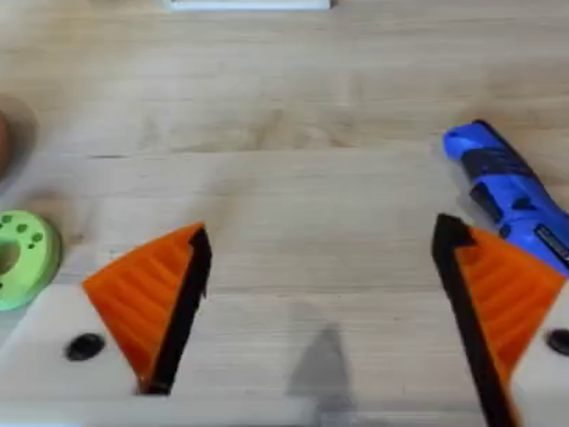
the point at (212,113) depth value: 0.516m
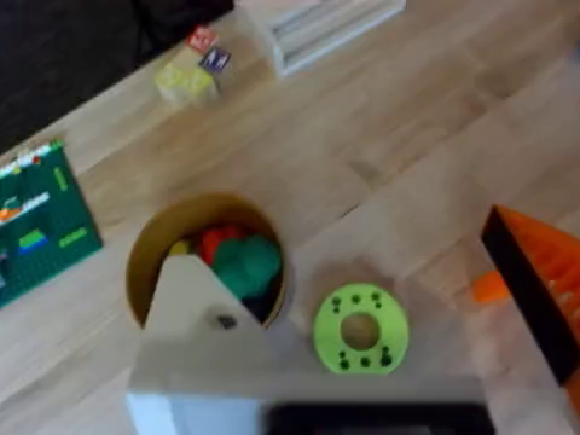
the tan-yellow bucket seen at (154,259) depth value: 0.410m
